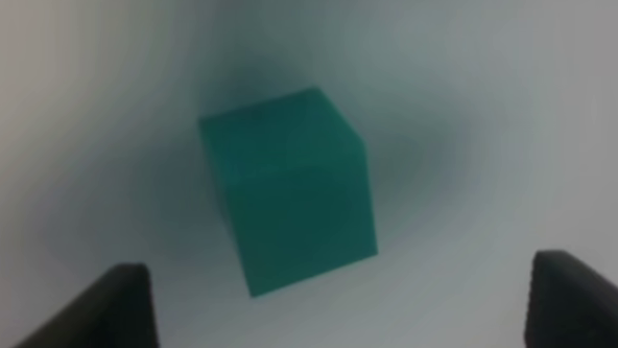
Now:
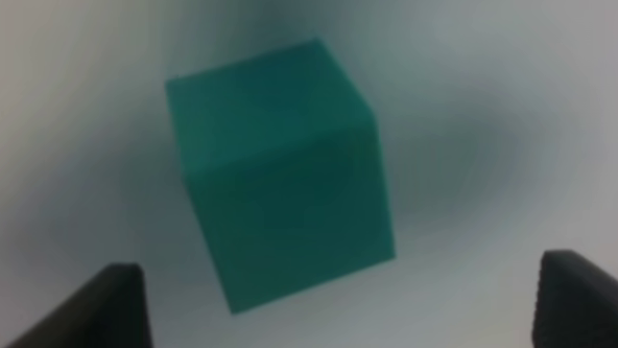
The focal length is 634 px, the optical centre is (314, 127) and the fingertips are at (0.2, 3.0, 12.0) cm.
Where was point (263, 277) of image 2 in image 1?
[274, 265]
